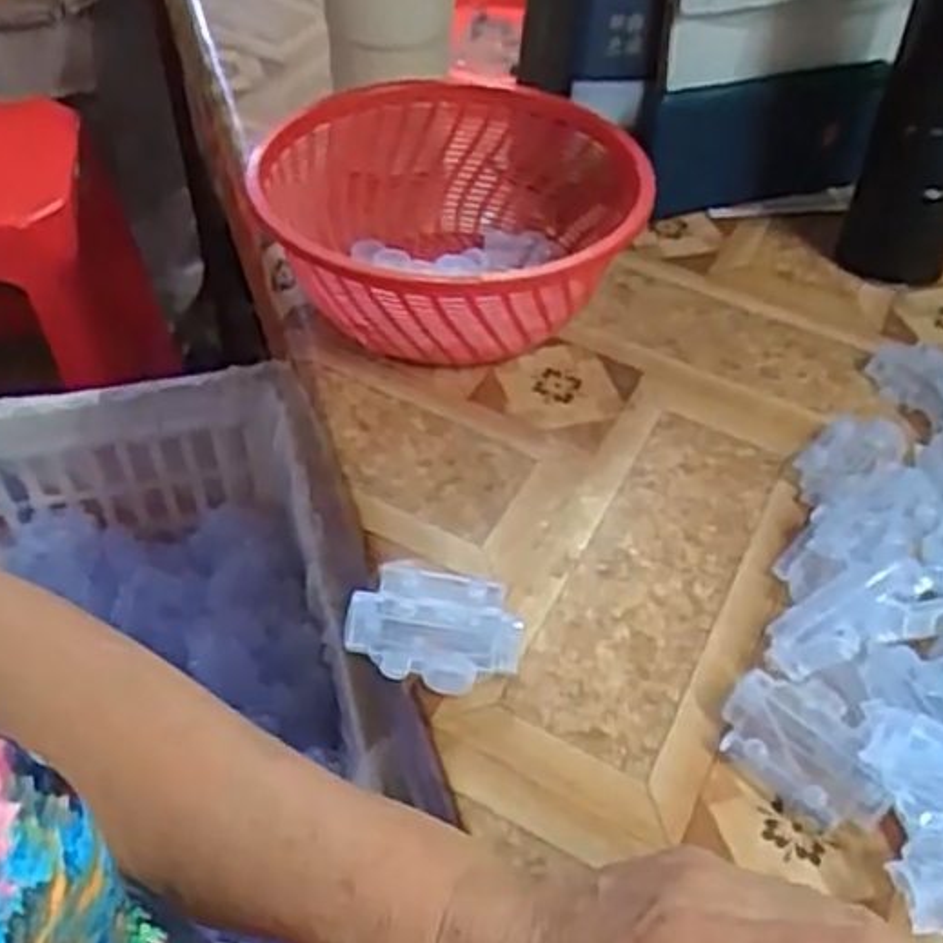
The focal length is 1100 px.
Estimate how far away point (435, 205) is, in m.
0.563
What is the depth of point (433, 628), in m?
0.427
